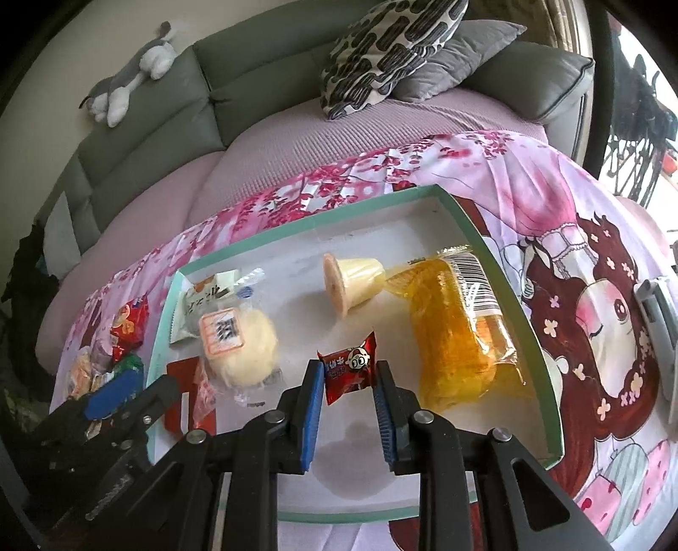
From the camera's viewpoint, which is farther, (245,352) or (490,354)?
(245,352)

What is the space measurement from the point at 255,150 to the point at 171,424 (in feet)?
1.707

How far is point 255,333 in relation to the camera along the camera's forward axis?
0.156 m

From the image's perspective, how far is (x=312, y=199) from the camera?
296 millimetres

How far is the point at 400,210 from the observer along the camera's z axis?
0.745 ft

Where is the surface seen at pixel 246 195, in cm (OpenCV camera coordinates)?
(-15.6, -16.6, 37.5)

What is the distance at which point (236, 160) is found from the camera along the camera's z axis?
482mm

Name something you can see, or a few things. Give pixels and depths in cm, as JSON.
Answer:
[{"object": "tray", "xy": [510, 298], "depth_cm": 13.6}]

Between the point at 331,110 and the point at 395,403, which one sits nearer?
the point at 395,403

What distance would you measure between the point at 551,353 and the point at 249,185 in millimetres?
450

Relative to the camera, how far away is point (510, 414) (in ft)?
0.389

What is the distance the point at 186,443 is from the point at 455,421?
0.450 feet

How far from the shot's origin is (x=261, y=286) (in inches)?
9.35

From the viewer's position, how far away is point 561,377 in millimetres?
119

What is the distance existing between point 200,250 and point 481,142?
42.1 cm

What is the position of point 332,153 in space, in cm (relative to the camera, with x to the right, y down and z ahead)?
(-1.6, -22.6, 36.0)

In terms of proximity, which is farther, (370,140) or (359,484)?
(370,140)

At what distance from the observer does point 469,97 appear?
0.380 m
